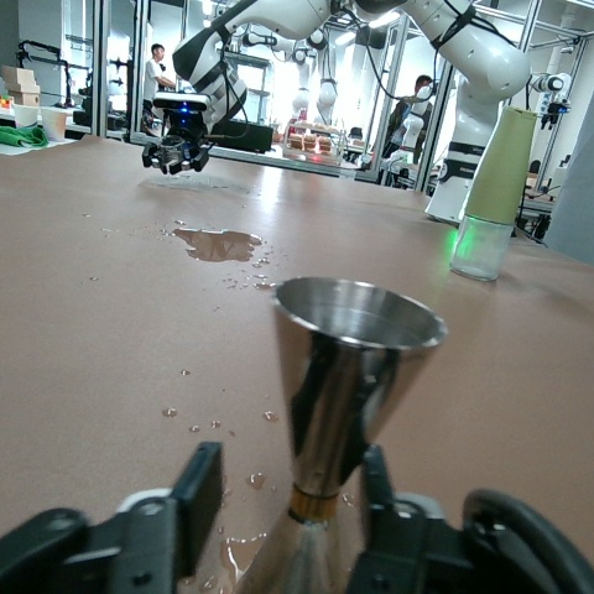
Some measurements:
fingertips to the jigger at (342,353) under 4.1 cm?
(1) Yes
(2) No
(2) No
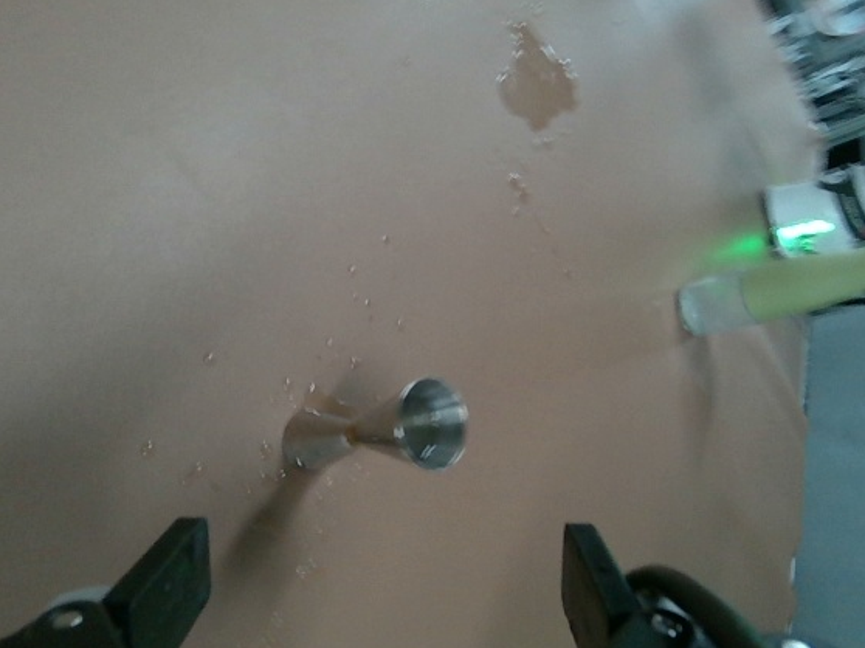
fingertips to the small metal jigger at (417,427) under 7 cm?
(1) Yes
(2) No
(2) No
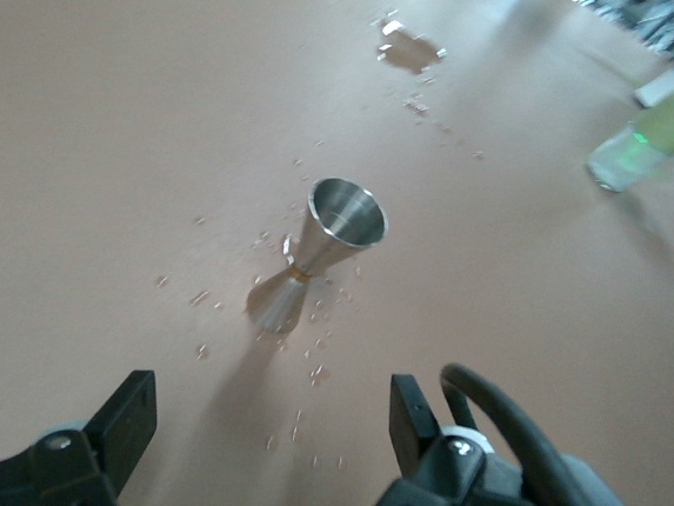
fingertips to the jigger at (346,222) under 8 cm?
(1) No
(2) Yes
(1) No
